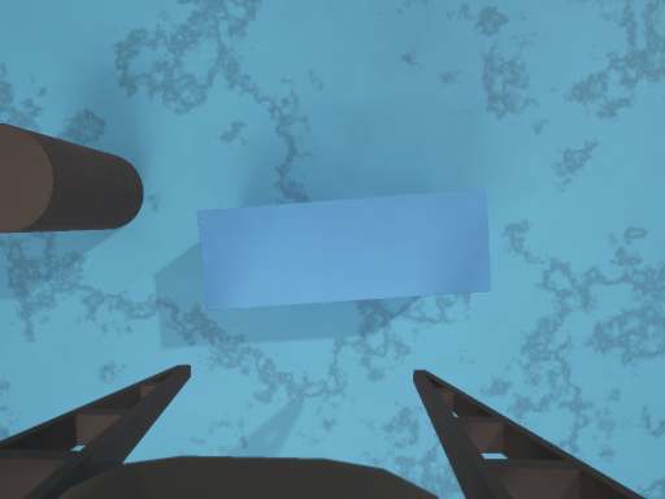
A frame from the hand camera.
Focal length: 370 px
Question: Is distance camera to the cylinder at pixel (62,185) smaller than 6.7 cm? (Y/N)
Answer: N

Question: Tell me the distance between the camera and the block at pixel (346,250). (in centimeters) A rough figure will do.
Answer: 16 cm

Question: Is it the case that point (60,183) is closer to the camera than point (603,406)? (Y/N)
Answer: Y

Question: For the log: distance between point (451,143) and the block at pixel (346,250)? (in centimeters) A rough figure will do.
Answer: 10 cm

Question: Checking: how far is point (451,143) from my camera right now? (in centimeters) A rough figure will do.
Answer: 21 cm

